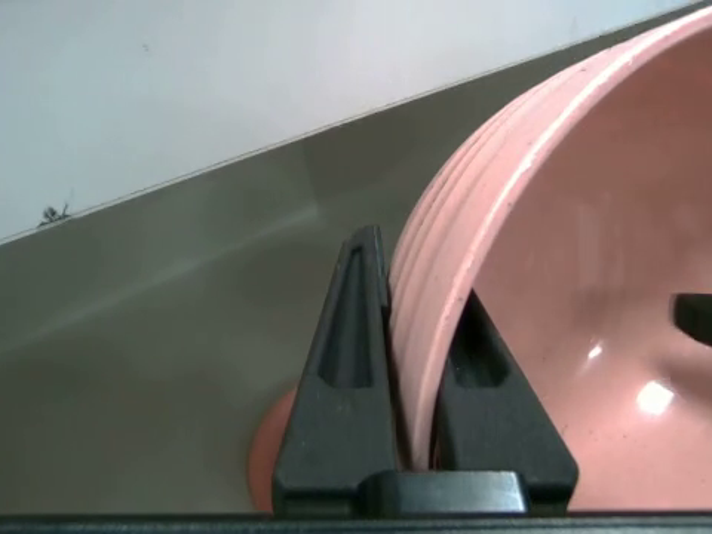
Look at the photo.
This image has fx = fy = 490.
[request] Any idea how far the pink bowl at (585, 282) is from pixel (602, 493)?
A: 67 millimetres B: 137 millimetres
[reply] A: 67 millimetres
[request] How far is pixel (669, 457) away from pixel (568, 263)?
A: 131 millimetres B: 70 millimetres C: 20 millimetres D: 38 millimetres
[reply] B: 70 millimetres
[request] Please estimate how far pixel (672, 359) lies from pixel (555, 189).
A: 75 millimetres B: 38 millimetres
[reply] A: 75 millimetres
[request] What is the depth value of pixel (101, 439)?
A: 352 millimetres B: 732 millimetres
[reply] A: 352 millimetres
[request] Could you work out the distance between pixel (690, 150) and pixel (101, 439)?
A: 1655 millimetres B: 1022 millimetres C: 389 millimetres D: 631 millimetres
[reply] C: 389 millimetres
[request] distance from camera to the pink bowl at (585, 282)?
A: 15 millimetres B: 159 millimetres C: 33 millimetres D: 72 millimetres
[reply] B: 159 millimetres
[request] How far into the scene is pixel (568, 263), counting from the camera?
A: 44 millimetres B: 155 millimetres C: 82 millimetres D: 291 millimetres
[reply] B: 155 millimetres
